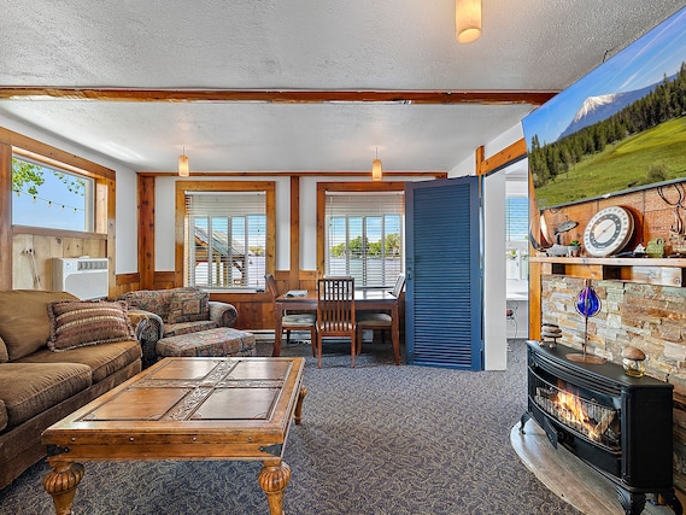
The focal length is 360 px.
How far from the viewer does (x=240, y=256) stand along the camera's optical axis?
5116 mm

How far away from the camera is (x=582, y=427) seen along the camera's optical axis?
1.84m

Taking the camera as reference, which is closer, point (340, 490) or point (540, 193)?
point (340, 490)

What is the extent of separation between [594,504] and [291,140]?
135 inches

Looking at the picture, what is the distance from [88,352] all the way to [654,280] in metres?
3.44

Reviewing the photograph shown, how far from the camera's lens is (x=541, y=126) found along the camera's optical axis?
229 centimetres

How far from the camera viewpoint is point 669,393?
158 cm

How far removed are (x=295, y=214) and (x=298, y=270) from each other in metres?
0.80

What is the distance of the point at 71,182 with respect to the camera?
12.7ft

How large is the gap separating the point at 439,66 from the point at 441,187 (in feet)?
6.02

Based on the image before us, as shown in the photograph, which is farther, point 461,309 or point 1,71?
point 461,309

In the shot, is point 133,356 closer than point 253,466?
No

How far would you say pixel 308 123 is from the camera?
312 centimetres

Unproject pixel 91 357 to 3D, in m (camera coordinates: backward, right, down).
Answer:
(-2.44, -1.74, 0.69)

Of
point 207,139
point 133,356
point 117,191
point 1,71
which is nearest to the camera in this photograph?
point 1,71

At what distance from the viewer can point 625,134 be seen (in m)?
1.76

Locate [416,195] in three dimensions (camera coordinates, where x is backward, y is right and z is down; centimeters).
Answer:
(-401, 81, -68)

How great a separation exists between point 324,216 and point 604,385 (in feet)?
12.8

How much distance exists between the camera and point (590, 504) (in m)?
1.73

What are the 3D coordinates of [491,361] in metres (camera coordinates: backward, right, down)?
(-3.78, 1.54, 1.08)

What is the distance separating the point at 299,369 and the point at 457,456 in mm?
1050

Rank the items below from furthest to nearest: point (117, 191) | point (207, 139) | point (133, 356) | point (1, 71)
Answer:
point (117, 191), point (207, 139), point (133, 356), point (1, 71)

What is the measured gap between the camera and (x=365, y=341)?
4.97 m
